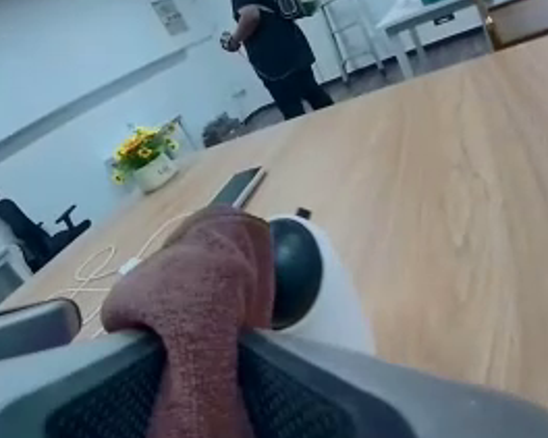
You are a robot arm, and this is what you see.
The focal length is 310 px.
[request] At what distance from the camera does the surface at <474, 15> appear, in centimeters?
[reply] The surface at <474, 15> sits about 271.1 cm away.
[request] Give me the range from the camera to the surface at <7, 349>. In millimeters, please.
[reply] Approximately 110 mm.
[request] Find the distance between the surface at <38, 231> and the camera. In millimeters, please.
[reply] 1895 mm.
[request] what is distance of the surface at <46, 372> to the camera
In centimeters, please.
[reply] Estimated at 6.1 cm.
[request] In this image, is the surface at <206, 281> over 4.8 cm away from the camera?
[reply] yes
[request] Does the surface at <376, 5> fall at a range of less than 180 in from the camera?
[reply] yes
